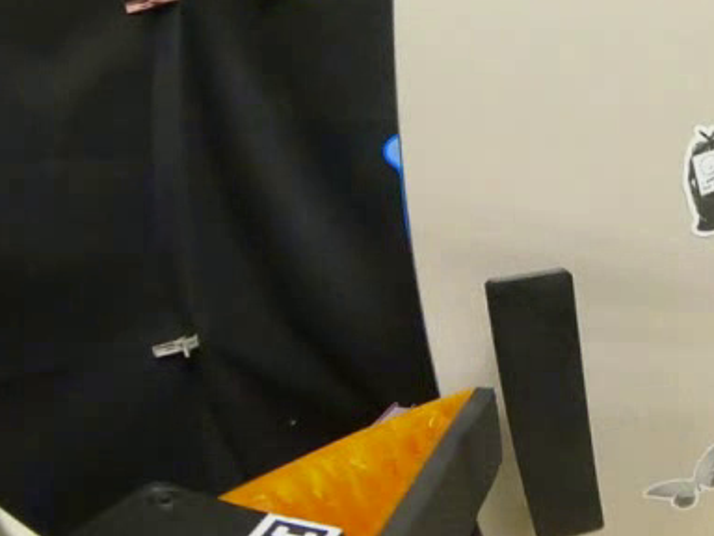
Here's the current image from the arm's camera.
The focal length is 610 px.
Prompt: Depth of the spot at <300, 201> from the viewer? Reply in plain English.
Response: It's roughly 103.2 centimetres from the lens.

Prompt: Depth check: is the spot at <244, 138> in front of the spot at <302, 514> from the camera's point of view?
Response: No.

Prompt: Checking: how far is the spot at <257, 198> from my camera right now? Reply in plain English.
Response: I'd estimate 105.4 centimetres.

Prompt: Need depth of the spot at <285, 170> from the camera. Reply in plain English.
Response: Looks like 102.7 centimetres.

Prompt: Where along the depth axis is the spot at <218, 181>, counting from the camera? Reply in plain English.
Response: About 107.1 centimetres from the camera.

